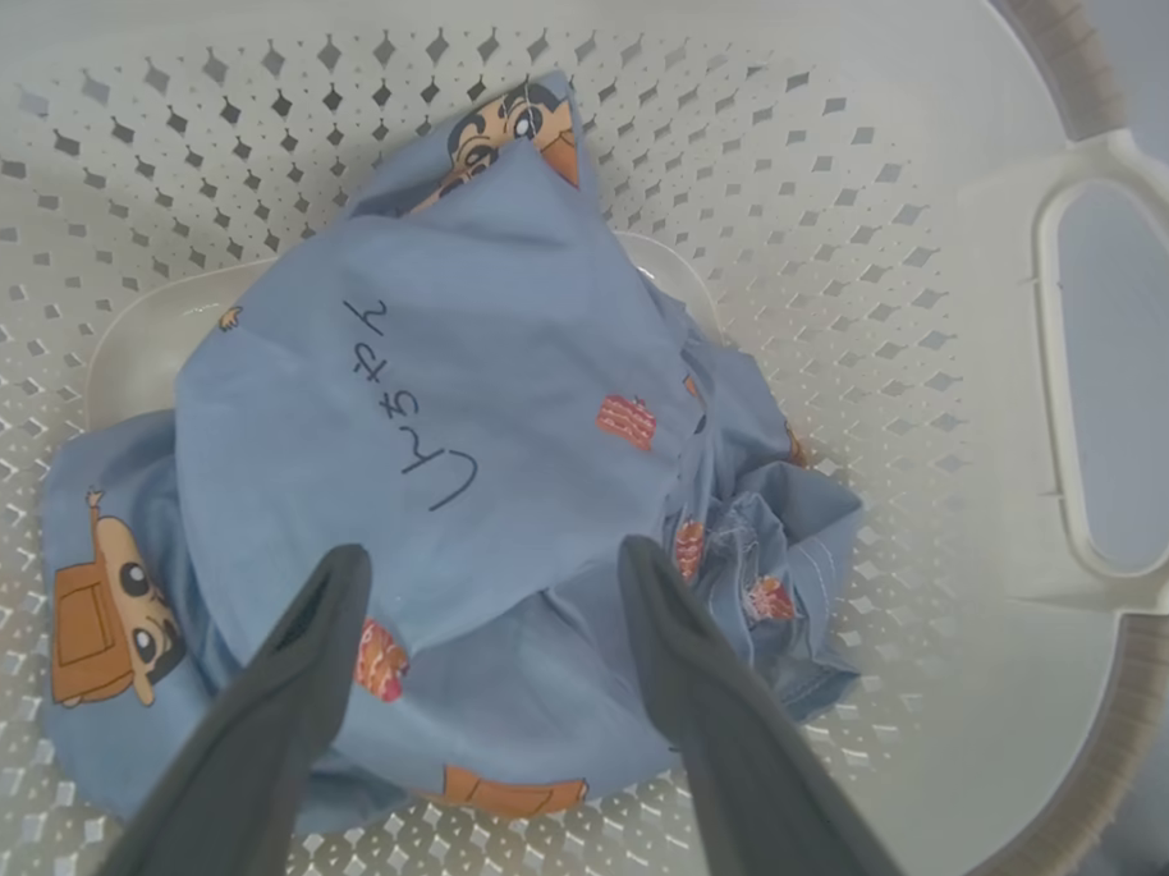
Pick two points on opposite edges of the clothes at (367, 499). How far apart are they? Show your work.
True size ≈ 14.4 cm
Edge pixels: (233, 306), (578, 803)
Size in the image = sqrt((578 - 233)^2 + (803 - 306)^2) = 605 px
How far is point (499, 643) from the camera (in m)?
0.145
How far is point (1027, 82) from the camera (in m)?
0.139
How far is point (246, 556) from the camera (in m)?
0.136
